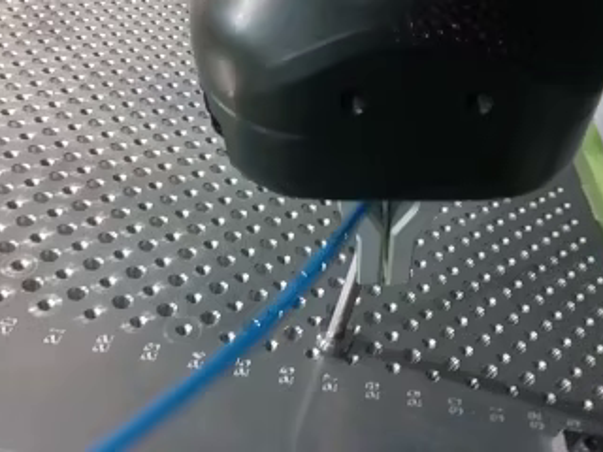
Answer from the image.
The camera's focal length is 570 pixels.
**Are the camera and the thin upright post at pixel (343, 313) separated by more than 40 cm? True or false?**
false

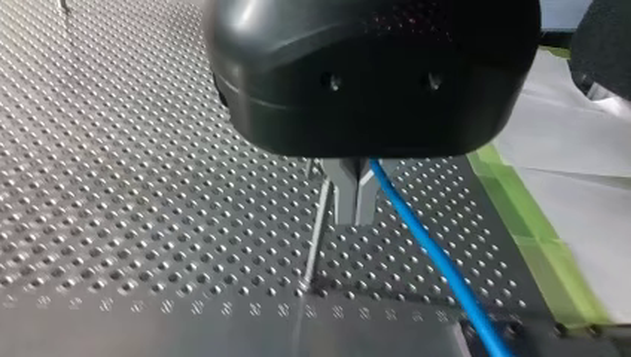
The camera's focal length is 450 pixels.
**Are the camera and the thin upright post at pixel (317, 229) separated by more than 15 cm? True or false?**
true

